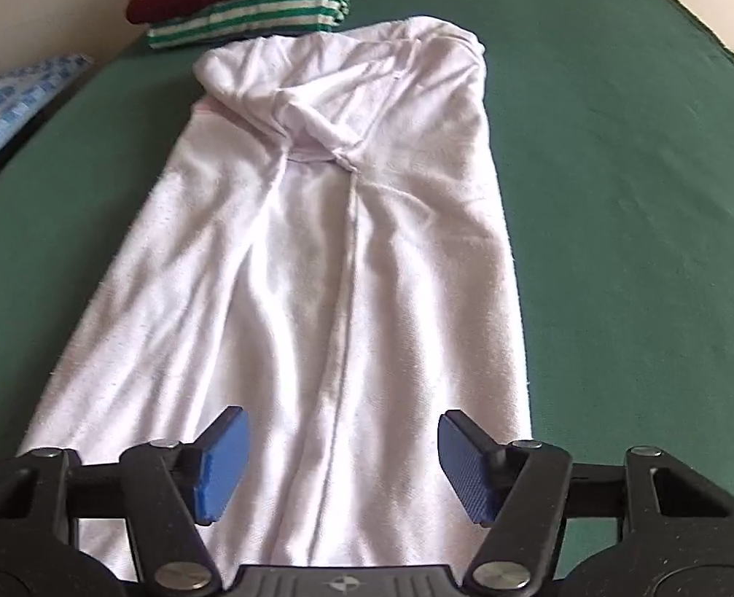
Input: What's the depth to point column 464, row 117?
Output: 37.2 centimeters.
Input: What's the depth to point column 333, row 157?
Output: 36.7 centimeters.
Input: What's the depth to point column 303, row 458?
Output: 22.2 centimeters.
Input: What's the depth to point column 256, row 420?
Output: 23.6 centimeters.
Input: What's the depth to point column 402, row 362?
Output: 24.6 centimeters.
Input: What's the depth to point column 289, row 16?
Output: 54.6 centimeters.
